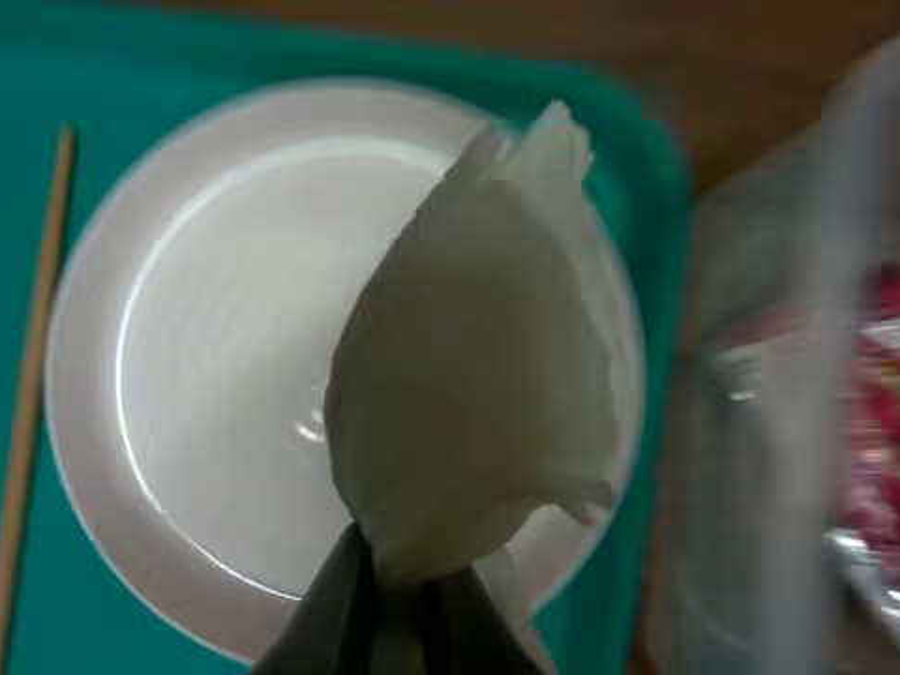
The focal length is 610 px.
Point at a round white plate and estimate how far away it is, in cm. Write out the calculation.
Location: (244, 227)
Opposite edges: (138, 595), (313, 84)
Span in pixels = √((313 − 138)² + (595 − 84)²) = 540 px
Real span ≈ 15.4 cm
Depth = focal length × real span / span in pixels = 610 × 15.4 / 540 = 17.4 cm
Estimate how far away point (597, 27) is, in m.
0.189
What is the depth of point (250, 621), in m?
0.180
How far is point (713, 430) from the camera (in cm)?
17.9
